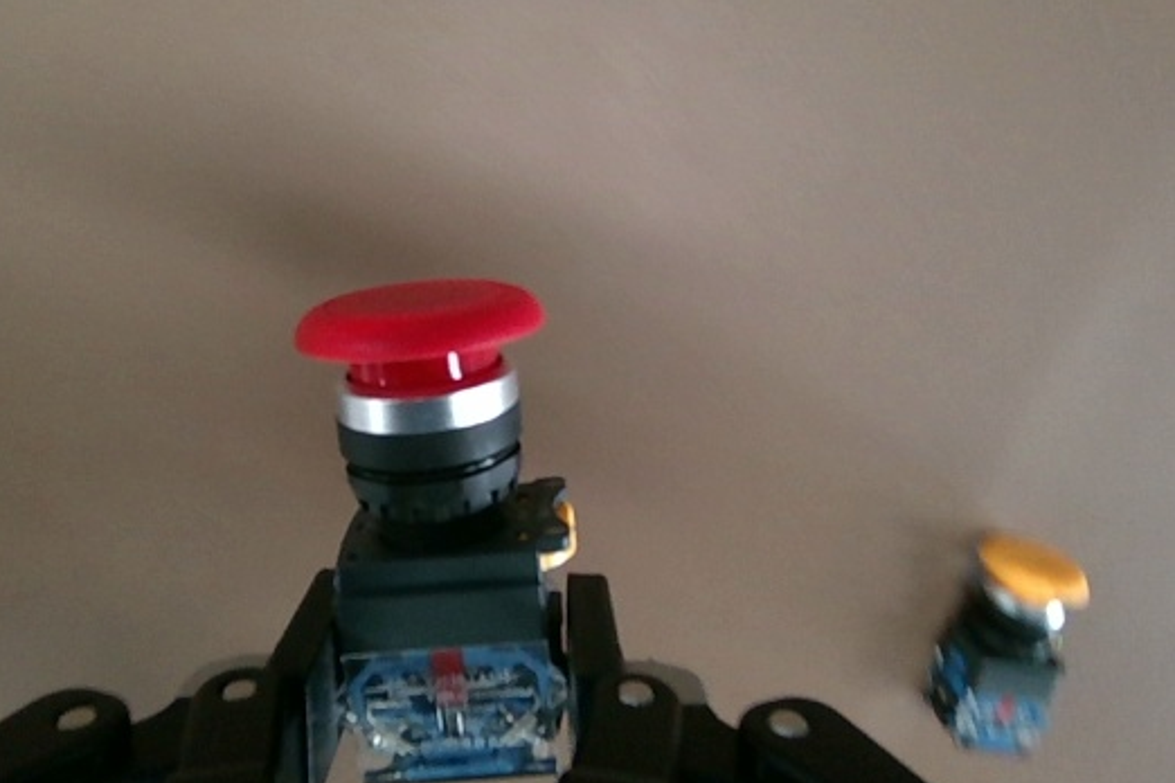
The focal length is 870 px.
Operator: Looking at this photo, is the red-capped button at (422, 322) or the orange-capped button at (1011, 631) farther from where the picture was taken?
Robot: The orange-capped button is more distant.
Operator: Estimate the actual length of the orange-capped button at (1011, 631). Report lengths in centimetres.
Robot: around 8.7 cm
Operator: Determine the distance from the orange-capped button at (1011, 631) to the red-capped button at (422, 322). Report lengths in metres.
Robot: The distance is about 0.312 m.
